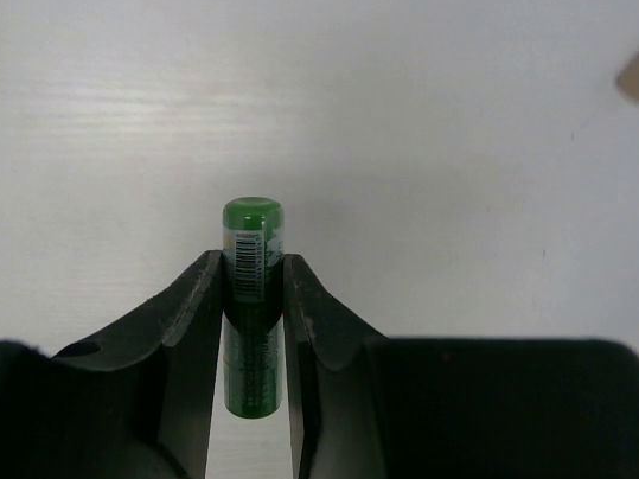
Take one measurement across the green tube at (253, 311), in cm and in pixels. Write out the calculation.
Actual size ≈ 6.9 cm
Edges: (253, 197), (253, 417)
Size in the image = 417 − 197 = 220 px
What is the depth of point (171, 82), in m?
0.239
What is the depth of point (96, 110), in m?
0.239
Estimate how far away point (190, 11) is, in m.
0.235
